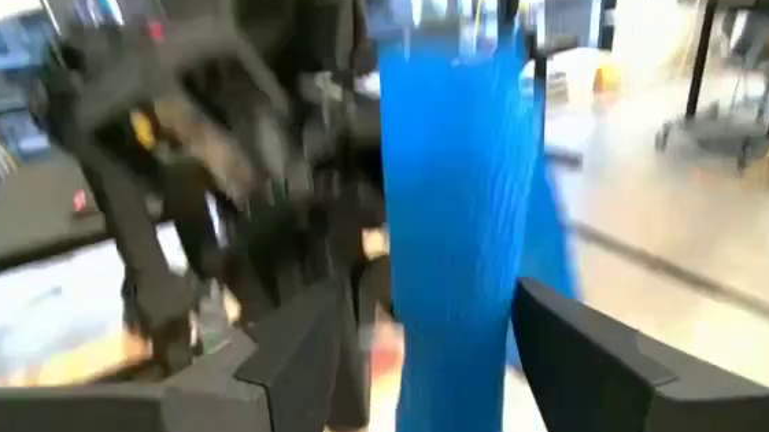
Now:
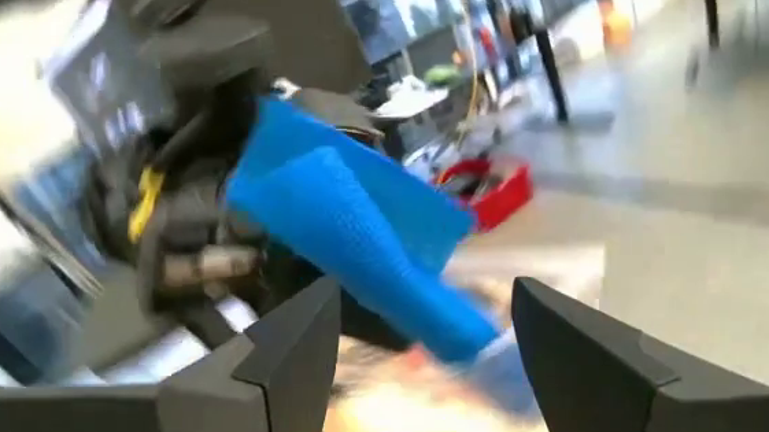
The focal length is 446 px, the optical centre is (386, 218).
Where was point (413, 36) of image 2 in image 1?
[418, 24]
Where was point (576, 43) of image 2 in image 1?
[568, 78]
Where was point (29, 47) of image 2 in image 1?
out of view
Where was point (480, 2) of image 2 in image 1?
[490, 11]
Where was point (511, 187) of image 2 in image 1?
hidden
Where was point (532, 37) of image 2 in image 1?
[531, 60]
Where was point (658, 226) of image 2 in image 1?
[599, 269]
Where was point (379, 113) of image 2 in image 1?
[366, 89]
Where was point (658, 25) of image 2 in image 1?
[646, 84]
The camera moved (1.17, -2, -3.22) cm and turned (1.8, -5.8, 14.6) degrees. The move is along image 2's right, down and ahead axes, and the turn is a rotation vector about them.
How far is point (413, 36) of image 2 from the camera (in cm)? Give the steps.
Same point in image 1: (418, 24)
Lens distortion: small
With the camera's turn undone = (418, 24) rotated by (-1.8, 5.8, -14.6) degrees = (414, 32)
Disparity in y = 32 - 36 = -4 px, too small to triangulate
Depth: about 380.0 cm
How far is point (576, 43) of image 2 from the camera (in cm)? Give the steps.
Same point in image 1: (568, 78)
Lens distortion: small
With the camera's turn undone = (568, 78) rotated by (-1.8, 5.8, -14.6) degrees = (579, 39)
Disparity in y = 39 - 43 = -4 px, too small to triangulate
Depth: about 435.1 cm
